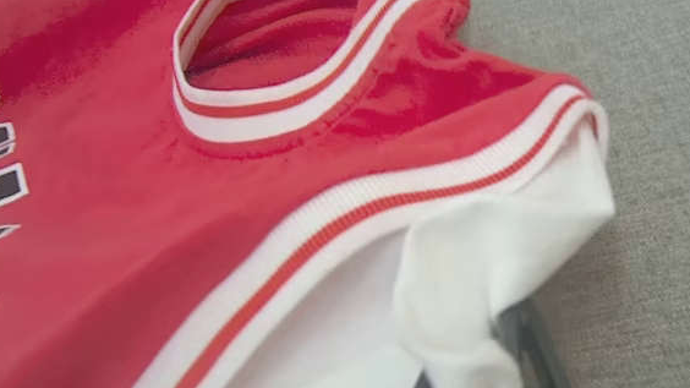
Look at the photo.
[INFO] camera range to pixel <228, 14>: 10.6 inches
[INFO] camera range to pixel <642, 300>: 4.7 inches
[INFO] camera range to pixel <280, 110>: 7.5 inches
[INFO] camera range to pixel <171, 93>: 9.4 inches
[INFO] camera range to pixel <416, 94>: 6.5 inches
